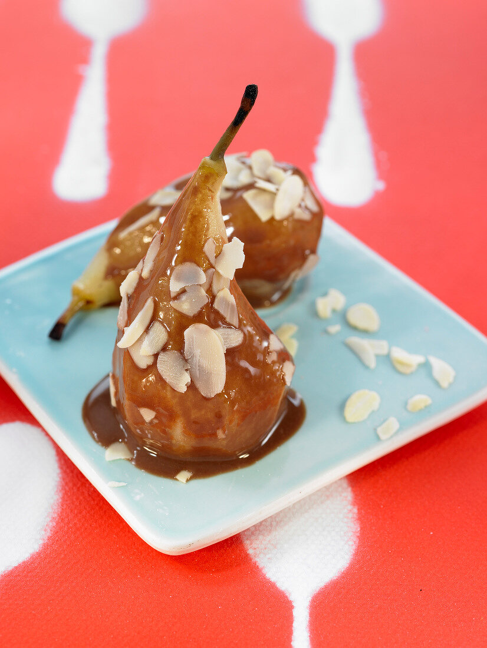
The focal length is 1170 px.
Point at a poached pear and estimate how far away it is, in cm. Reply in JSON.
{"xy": [196, 334], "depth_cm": 35.2}
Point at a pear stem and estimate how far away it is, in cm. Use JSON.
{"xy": [235, 123], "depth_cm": 33.5}
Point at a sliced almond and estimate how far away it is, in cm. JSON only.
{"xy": [205, 359], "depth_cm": 35.4}
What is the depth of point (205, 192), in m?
0.34
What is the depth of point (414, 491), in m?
0.39
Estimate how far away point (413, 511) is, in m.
0.39
